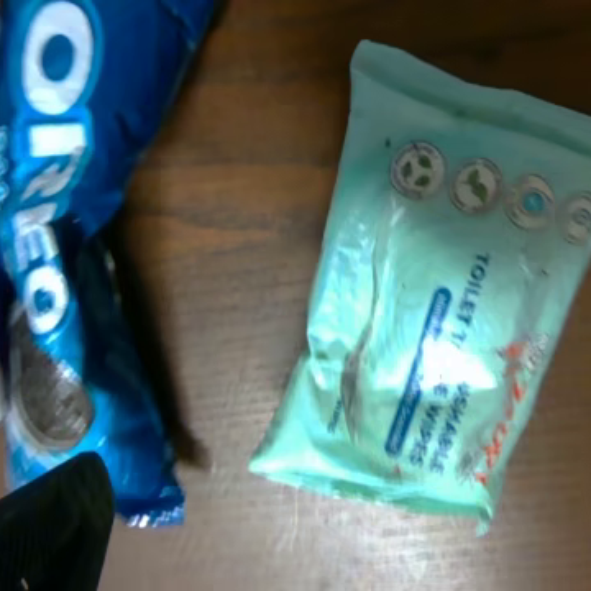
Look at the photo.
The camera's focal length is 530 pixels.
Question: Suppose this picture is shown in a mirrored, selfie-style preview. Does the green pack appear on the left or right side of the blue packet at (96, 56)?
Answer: Left.

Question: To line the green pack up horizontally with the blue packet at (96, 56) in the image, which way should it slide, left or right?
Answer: Left.

